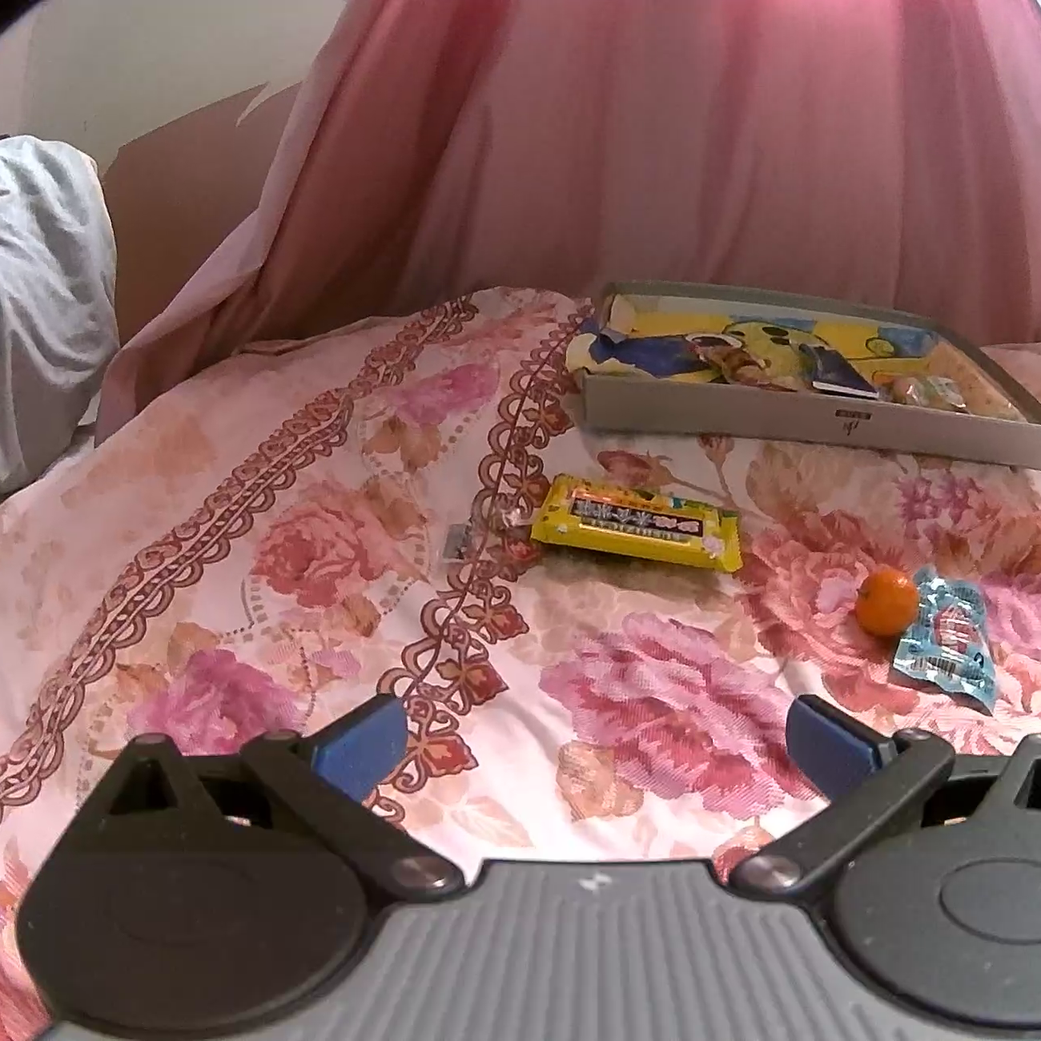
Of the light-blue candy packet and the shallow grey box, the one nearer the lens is the light-blue candy packet.
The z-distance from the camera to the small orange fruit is 29 centimetres.
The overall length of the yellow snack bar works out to 11 centimetres.
